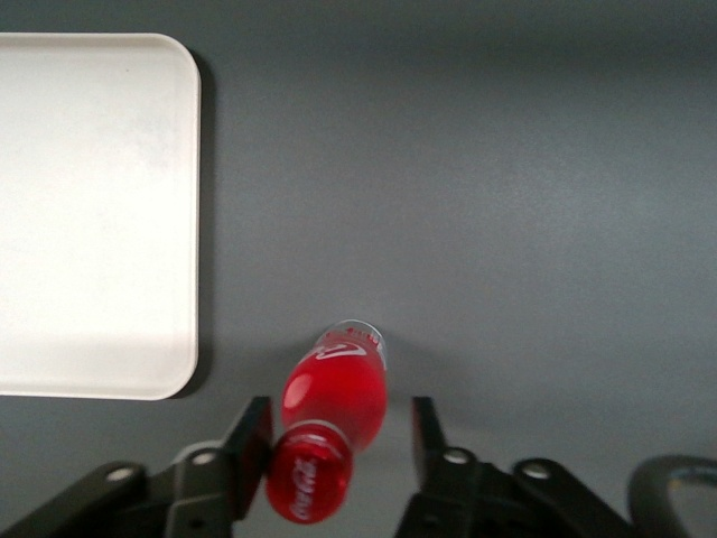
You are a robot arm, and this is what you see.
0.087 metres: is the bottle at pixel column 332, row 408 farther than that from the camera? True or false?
true

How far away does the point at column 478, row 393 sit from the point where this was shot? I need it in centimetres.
31.6 centimetres.

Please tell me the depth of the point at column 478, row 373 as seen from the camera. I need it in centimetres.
I'd say 31.5 centimetres.

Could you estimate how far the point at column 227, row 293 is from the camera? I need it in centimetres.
The depth is 32.0 centimetres.

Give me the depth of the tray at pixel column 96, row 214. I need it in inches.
About 12.7 inches.

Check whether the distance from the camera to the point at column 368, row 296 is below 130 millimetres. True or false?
false

